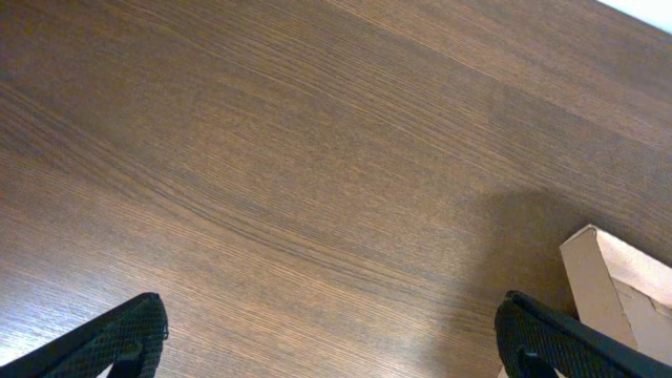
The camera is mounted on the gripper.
- the point at (150, 297)-the point at (102, 305) closer to camera: The point at (150, 297).
- depth separation the point at (549, 360) to the point at (445, 131): 30.0 cm.
- farther object (the point at (643, 195) | the point at (133, 322)): The point at (643, 195).
- camera-to-point at (129, 171) distance: 33.6 cm.
